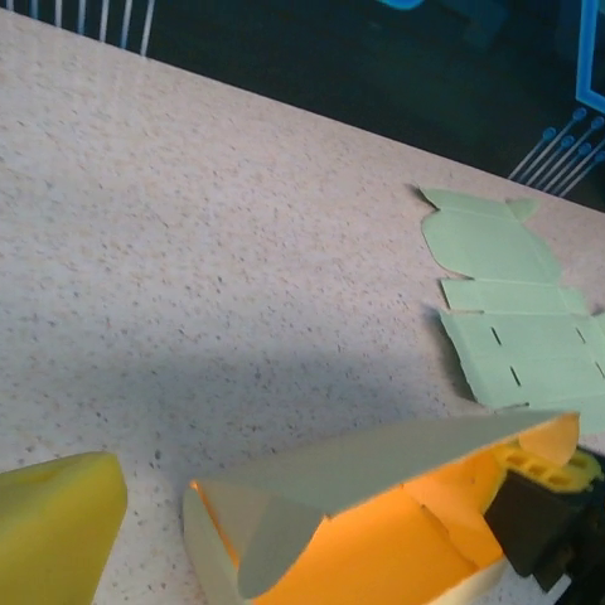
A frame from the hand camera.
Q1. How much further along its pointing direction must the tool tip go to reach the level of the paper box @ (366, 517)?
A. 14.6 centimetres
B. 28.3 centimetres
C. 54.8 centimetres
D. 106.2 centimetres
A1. A

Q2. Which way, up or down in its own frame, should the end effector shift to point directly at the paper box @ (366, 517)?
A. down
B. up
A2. A

